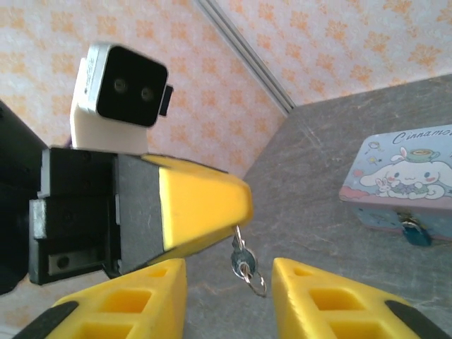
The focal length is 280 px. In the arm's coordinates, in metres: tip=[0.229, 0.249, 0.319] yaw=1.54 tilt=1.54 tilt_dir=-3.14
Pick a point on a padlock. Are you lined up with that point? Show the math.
Padlock: at (414, 233)
Where the gripper would land if it went straight down: below the picture
Offset right in the picture ≈ 0.067 m
Offset up in the picture ≈ 0.196 m
Picture right, in the arm's axes = (cos(yaw), sin(yaw)) = (cos(1.54), sin(1.54)) = (0.031, 1.000)
Picture up, in the arm's axes = (-sin(yaw), cos(yaw)) = (-1.000, 0.031)
Move = offset right × picture right + offset up × picture up = 0.067 × (0.031, 1.000) + 0.196 × (-1.000, 0.031) = (-0.194, 0.073) m
Target = tip + move = (0.229, 0.249) + (-0.194, 0.073) = (0.035, 0.322) m
Length of the move = √((-0.194)² + 0.073²) = 0.207 m
Lined up (within 0.02 m)? 0.207 ≥ 0.02, so no
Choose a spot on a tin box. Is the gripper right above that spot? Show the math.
Tin box: at (399, 172)
Where the gripper would land if it went straight down: below the picture
Offset right in the picture ≈ 0.099 m
Offset up in the picture ≈ 0.243 m
Picture right, in the arm's axes = (cos(yaw), sin(yaw)) = (cos(1.54), sin(1.54)) = (0.031, 1.000)
Picture up, in the arm's axes = (-sin(yaw), cos(yaw)) = (-1.000, 0.031)
Move = offset right × picture right + offset up × picture up = 0.099 × (0.031, 1.000) + 0.243 × (-1.000, 0.031) = (-0.240, 0.107) m
Target = tip + move = (0.229, 0.249) + (-0.240, 0.107) = (-0.011, 0.356) m
Length of the move = √((-0.240)² + 0.107²) = 0.263 m
Lined up (within 0.02 m)? 0.263 ≥ 0.02, so no
